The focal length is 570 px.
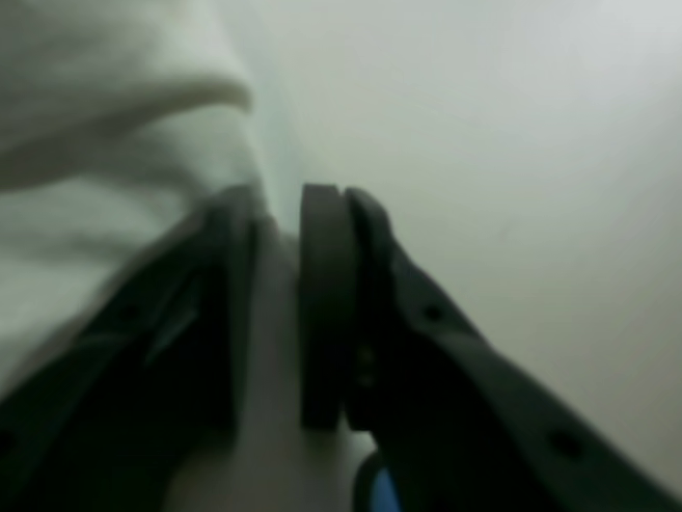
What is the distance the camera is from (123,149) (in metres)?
0.111

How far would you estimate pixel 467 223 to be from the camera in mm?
125

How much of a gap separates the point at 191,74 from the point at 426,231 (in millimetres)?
59

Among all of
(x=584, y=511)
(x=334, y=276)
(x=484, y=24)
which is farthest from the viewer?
(x=484, y=24)

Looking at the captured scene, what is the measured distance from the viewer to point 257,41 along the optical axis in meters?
0.119

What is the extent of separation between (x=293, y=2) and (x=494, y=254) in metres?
0.069

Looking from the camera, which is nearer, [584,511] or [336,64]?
[584,511]

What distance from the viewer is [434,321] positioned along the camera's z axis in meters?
0.082

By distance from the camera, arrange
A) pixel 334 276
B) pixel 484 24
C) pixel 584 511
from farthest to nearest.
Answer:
pixel 484 24
pixel 334 276
pixel 584 511

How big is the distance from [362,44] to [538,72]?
0.124ft

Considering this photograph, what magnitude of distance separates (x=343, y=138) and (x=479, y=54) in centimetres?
3.4

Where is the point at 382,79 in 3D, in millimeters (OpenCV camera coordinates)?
(8, -38, 122)

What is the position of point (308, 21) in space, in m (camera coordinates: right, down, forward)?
(-0.007, -0.050, 0.120)

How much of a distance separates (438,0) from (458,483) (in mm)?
97

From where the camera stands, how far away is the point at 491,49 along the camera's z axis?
12.4 centimetres

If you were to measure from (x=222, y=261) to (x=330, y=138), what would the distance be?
0.044 meters

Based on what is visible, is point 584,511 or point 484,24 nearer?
point 584,511

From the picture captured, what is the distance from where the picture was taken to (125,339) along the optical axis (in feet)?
0.243

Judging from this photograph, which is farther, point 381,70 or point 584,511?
point 381,70

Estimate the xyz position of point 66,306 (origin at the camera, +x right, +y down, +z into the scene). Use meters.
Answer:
(-0.055, 0.010, 0.108)

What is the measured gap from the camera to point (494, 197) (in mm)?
125

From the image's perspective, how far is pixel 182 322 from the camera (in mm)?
82

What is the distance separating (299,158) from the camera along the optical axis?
0.395 feet
